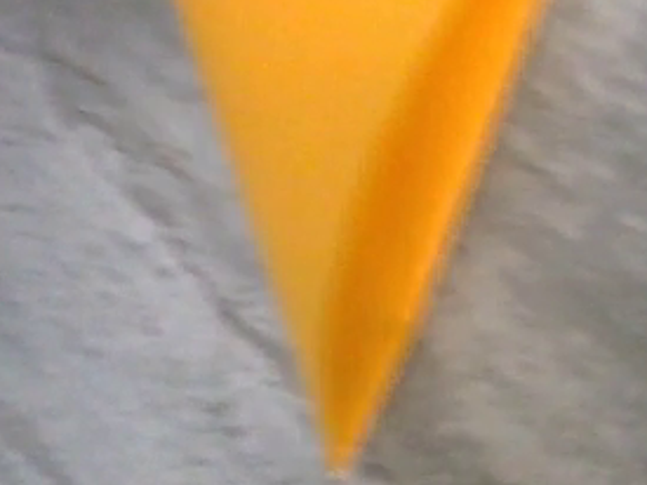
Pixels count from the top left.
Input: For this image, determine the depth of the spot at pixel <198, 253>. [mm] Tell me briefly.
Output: In camera coordinates, the spot at pixel <198, 253> has a depth of 110 millimetres.
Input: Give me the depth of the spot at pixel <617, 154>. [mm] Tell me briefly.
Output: The estimated depth of the spot at pixel <617, 154> from the camera is 80 millimetres.
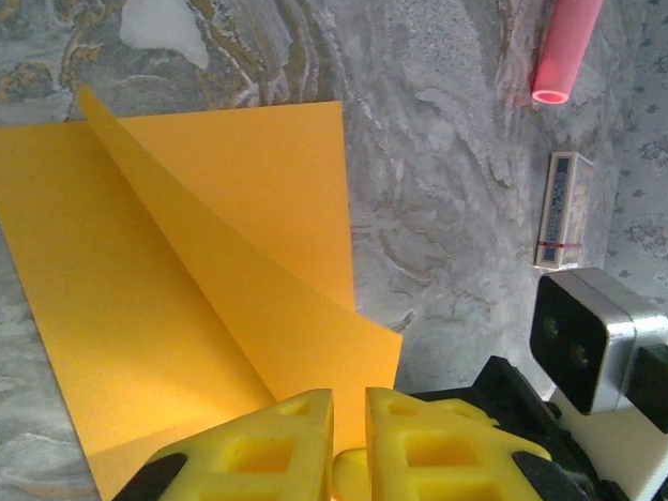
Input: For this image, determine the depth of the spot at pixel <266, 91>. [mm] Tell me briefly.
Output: In camera coordinates, the spot at pixel <266, 91> has a depth of 123 millimetres.
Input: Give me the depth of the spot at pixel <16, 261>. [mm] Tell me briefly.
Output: The estimated depth of the spot at pixel <16, 261> from the camera is 85 millimetres.
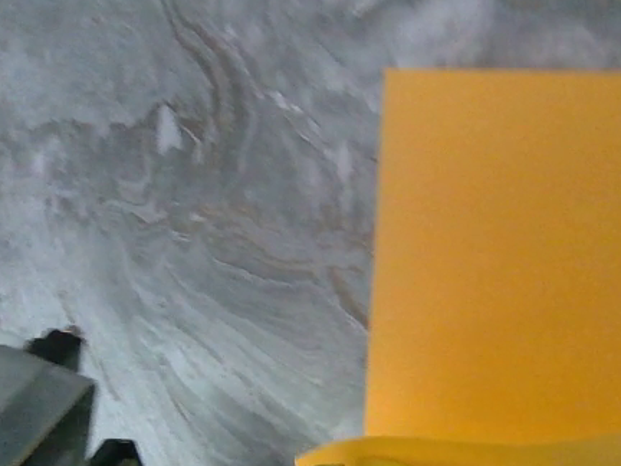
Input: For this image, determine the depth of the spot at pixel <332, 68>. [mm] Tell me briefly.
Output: In camera coordinates, the spot at pixel <332, 68> has a depth of 136 millimetres.
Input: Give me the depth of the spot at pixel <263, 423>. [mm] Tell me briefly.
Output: The estimated depth of the spot at pixel <263, 423> from the camera is 179 millimetres.
